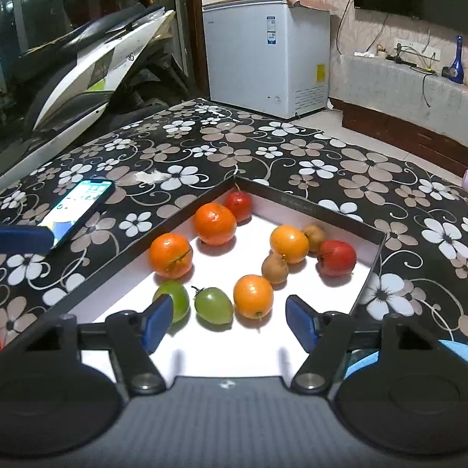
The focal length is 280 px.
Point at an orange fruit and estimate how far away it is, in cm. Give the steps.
Position in the image: (171, 252)
Endpoints: (149, 254), (192, 257)
Apparent size = sqrt((192 - 149)^2 + (257 - 254)^2) = 43 px
Actual size: about 3.7 cm
Depth = focal length * actual size / apparent size = 280 * 3.7 / 43 = 24.1 cm
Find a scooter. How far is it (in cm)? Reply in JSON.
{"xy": [110, 74], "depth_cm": 91.7}
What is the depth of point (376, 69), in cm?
125.8
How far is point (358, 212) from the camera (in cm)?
31.0
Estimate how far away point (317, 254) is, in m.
0.258
